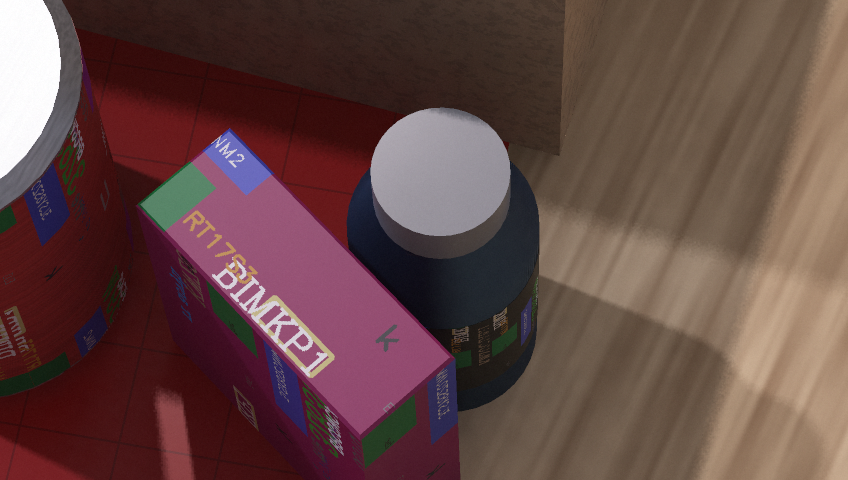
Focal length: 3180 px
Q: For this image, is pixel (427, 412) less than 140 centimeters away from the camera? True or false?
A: true
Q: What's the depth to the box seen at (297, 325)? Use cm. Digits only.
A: 67.9
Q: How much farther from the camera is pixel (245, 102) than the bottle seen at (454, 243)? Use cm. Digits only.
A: 11.4
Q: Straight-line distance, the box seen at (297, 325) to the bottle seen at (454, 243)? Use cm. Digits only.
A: 3.8
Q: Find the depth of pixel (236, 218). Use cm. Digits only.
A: 68.9
